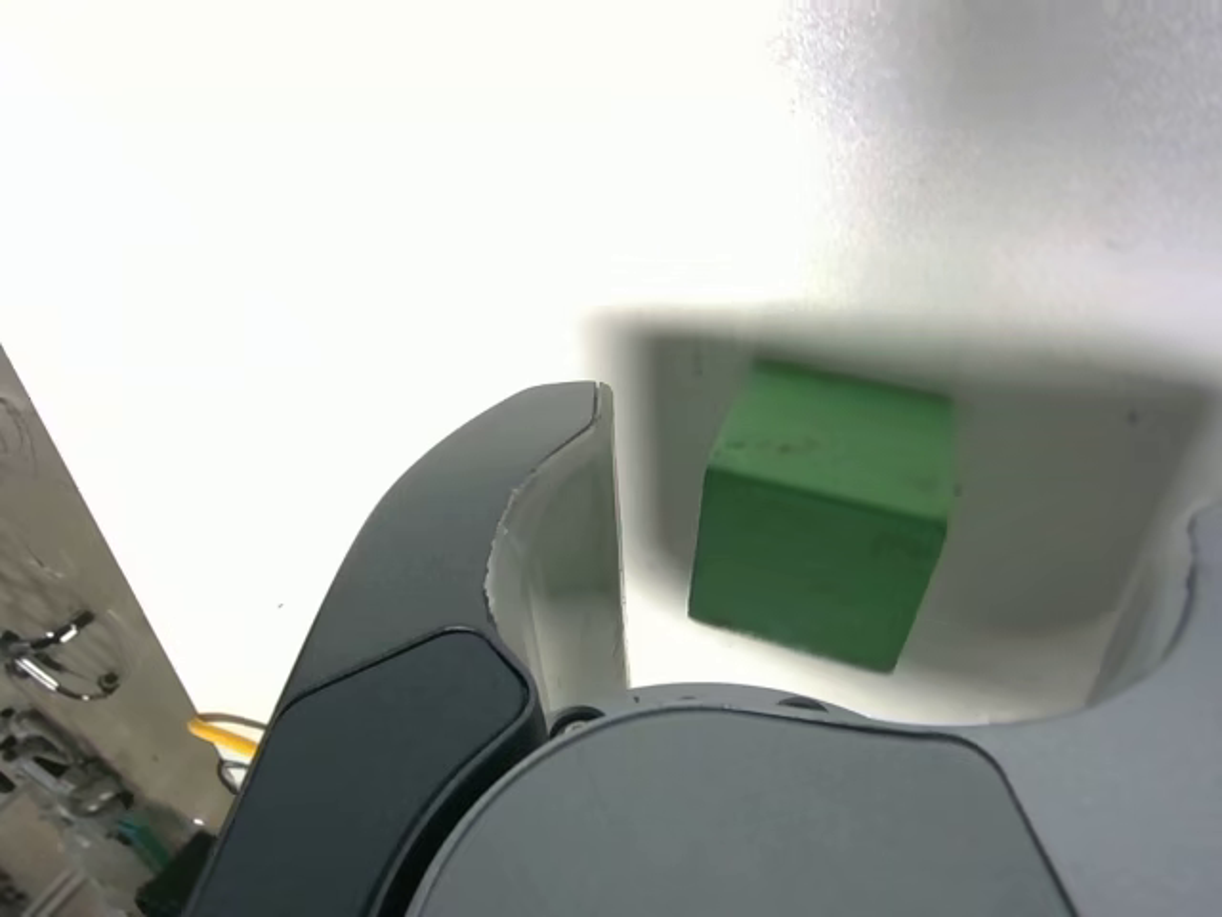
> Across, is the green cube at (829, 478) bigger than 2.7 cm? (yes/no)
yes
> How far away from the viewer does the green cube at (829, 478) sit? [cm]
13 cm
